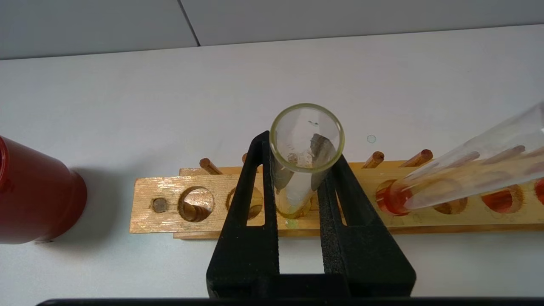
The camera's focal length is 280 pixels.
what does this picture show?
a black gripper holding a clear tube above a wooden rack on a pale table, with a red container off to the left.
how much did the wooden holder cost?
i can't tell its price from a photo.
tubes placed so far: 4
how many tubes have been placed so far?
4 tubes
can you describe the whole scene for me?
a black gripper is holding a clear tube over a wooden rack with round holes and short pegs. another clear tube leans in the rack on the right, and a red cup-like container sits on the left. it's all on a pale surface with a grey area behind it.
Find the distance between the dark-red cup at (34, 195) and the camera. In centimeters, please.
20.6 centimetres
